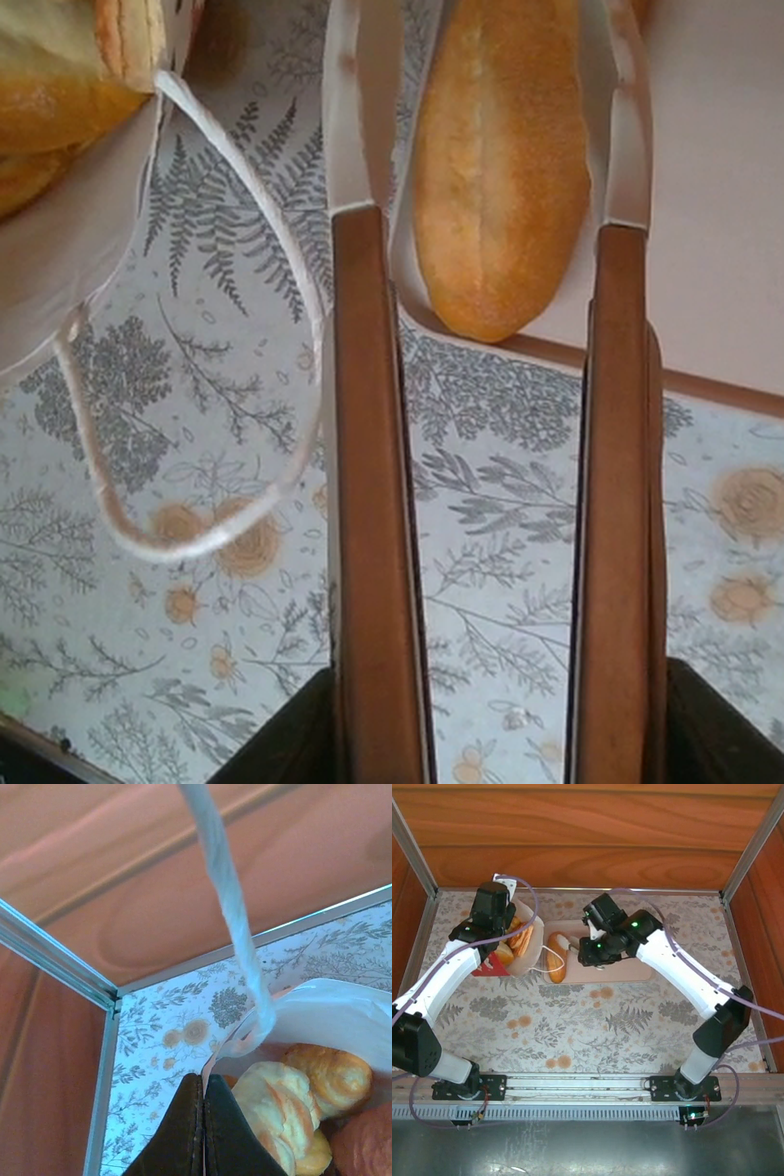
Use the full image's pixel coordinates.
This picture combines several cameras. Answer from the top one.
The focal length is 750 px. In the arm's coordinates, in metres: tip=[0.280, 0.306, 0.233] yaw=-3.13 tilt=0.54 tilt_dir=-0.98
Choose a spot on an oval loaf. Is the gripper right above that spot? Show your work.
Oval loaf: at (502, 153)
Spot straight below the gripper: (500, 699)
Offset right in the picture ≈ -0.048 m
Offset up in the picture ≈ 0.132 m
Picture right, in the arm's axes = (cos(yaw), sin(yaw)) = (cos(-3.13), sin(-3.13)) = (-1.000, -0.012)
Picture up, in the arm's axes = (-sin(yaw), cos(yaw)) = (0.012, -1.000)
Move = offset right × picture right + offset up × picture up = -0.048 × (-1.000, -0.012) + 0.132 × (0.012, -1.000) = (0.050, -0.131) m
Target = tip + move = (0.280, 0.306) + (0.050, -0.131) = (0.330, 0.175) m
Length of the move = √(0.050² + (-0.131)²) = 0.140 m
Lined up (within 0.02 m)? 0.140 ≥ 0.02, so no
